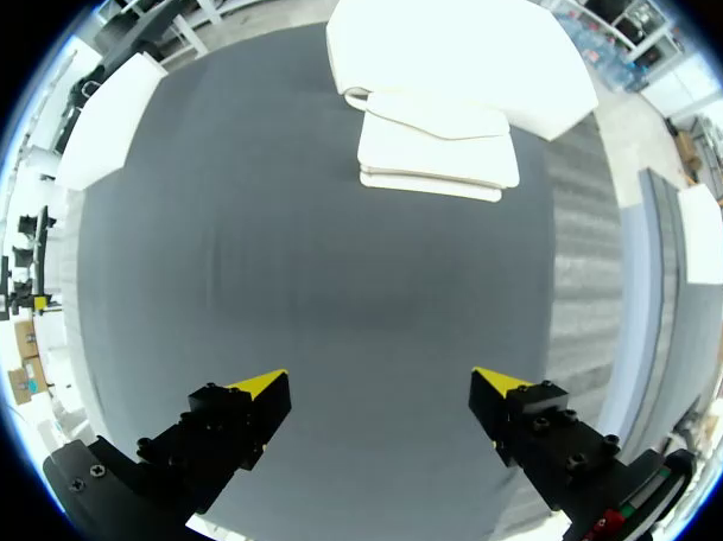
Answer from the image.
Operator: Range to the surface at x=483, y=478?
Robot: The depth of the surface at x=483, y=478 is 29.3cm.
Operator: Let me check the distance from the surface at x=379, y=278 to the surface at x=482, y=182.
Robot: Measured in 3D, the distance from the surface at x=379, y=278 to the surface at x=482, y=182 is 18.0cm.
Operator: Find the distance between the surface at x=482, y=182 and the camera.
Robot: From the viewpoint of this photo, the surface at x=482, y=182 is 26.9cm away.
Operator: What is the distance between the camera and the surface at x=530, y=450?
Robot: The surface at x=530, y=450 has a depth from the camera of 4.7cm.
Operator: how about the surface at x=300, y=298, is it farther than 43cm from the camera
Robot: No
Operator: At what distance from the camera does the surface at x=550, y=183 appear?
Robot: The picture puts the surface at x=550, y=183 at a depth of 30.7cm.
Operator: For the log: distance between the surface at x=550, y=183 and the surface at x=462, y=427?
Robot: Measured point to point, the surface at x=550, y=183 and the surface at x=462, y=427 are 41.5cm apart.
Operator: camera to the surface at x=379, y=278 distance pls
Robot: Measured from the camera, the surface at x=379, y=278 is 32.1cm away.
